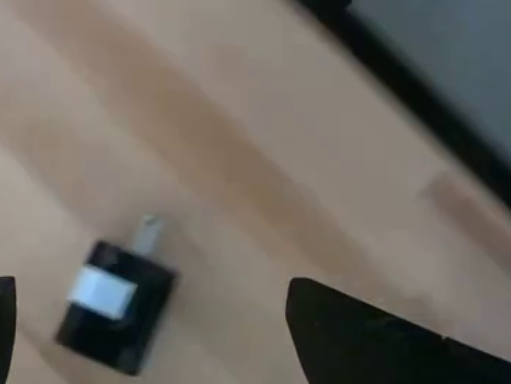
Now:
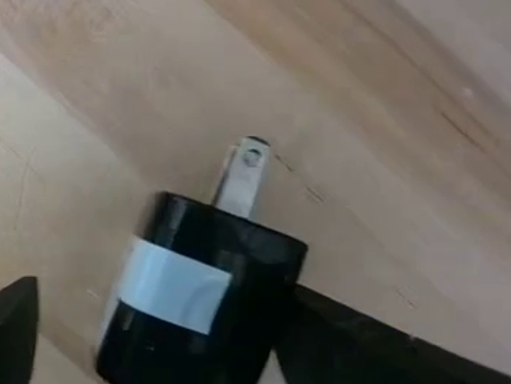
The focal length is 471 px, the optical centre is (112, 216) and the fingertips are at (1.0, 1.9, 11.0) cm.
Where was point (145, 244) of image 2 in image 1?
[87, 268]
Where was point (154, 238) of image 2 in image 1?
[92, 265]
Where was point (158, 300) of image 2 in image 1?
[93, 299]
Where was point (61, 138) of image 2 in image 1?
[35, 203]
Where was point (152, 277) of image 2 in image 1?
[90, 286]
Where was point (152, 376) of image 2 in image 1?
[87, 343]
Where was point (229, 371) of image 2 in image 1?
[132, 342]
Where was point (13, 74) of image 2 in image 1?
[8, 162]
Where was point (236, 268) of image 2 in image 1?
[141, 282]
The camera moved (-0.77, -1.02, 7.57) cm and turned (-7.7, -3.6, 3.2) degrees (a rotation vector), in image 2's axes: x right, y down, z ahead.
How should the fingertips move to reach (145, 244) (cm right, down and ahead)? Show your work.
Same point in image 1: (87, 268)
Lens distortion: small
Without the rotation = (87, 268) rotated by (7.7, 3.6, -3.2) degrees = (118, 205)
Shift in y = 205 - 244 = -39 px
Pixels from centre = 205 - 216 = -11 px
Depth = (focal length * move down - pixels from centre * move ahead) / shift = (471 * (-1.02) - (-11) * 7.57) / (-39) = (-480.42 - (-83.27)) / (-39) = -397.15 / (-39) = 10.2 cm
Right of the camera = (x - centre x) * depth / focal length = (145 - 112) * 10.2 / 471 = 0.7 cm
Down from the camera = (y - centre y) * depth / focal length = (244 - 216) * 10.2 / 471 = 0.6 cm
From the fingertips = (right, down, depth) - fingertips = (0.7, 0.6, 10.2) - (1.0, 1.9, 11.0) = (-0.3, -1.3, -0.8) cm
Would closing now pinch that exact spot? maybe
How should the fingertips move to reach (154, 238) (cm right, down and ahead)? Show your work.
Same point in image 1: (92, 265)
Lens distortion: small
Without the rotation = (92, 265) rotated by (7.7, 3.6, -3.2) degrees = (123, 202)
Shift in y = 202 - 238 = -36 px
Pixels from centre = 202 - 216 = -14 px
Depth = (focal length * move down - pixels from centre * move ahead) / shift = (471 * (-1.02) - (-14) * 7.57) / (-36) = (-480.42 - (-105.98)) / (-36) = -374.44 / (-36) = 10.4 cm
Right of the camera = (x - centre x) * depth / focal length = (154 - 112) * 10.4 / 471 = 0.9 cm
Down from the camera = (y - centre y) * depth / focal length = (238 - 216) * 10.4 / 471 = 0.5 cm
From the fingertips = (right, down, depth) - fingertips = (0.9, 0.5, 10.4) - (1.0, 1.9, 11.0) = (-0.1, -1.4, -0.6) cm
Would closing now pinch that exact spot? maybe
